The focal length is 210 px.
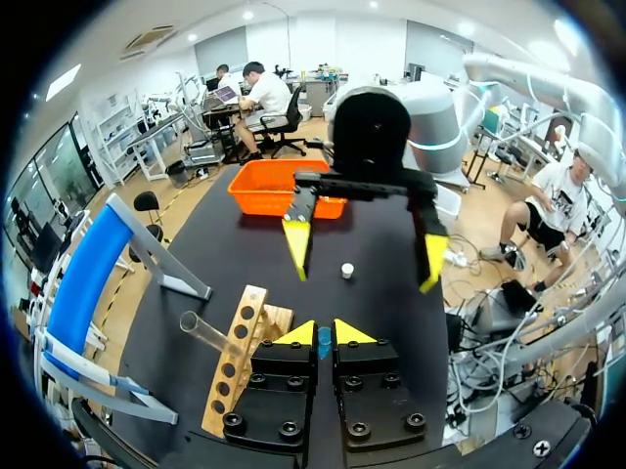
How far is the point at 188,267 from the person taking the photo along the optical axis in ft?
1.39

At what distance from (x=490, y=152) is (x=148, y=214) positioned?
5330 mm

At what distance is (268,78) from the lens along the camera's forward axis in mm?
1581

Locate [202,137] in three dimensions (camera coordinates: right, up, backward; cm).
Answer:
(-162.3, 145.4, -218.9)

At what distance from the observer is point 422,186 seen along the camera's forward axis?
16.9cm

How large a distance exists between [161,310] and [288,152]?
2.39 metres

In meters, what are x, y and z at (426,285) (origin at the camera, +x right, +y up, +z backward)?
(0.074, -0.029, -0.133)

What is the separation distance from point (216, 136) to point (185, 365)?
8.959ft

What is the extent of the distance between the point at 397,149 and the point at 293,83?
389.4 centimetres

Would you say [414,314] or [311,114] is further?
[311,114]

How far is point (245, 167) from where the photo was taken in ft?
1.73

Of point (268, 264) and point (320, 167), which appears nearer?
point (268, 264)

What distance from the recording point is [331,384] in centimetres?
28.2

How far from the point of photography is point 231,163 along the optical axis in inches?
89.28

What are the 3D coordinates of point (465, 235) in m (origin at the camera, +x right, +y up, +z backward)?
(1.219, 0.075, -1.487)

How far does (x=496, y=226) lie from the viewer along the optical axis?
158.1 centimetres

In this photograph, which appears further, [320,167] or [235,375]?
[320,167]

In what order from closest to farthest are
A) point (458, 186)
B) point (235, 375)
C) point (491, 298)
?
point (235, 375), point (491, 298), point (458, 186)

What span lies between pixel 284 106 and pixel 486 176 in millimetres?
2859

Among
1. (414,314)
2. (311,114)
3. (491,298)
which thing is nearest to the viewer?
(414,314)

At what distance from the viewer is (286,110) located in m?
1.82

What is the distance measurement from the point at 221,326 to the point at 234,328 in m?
0.11

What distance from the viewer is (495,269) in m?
1.26
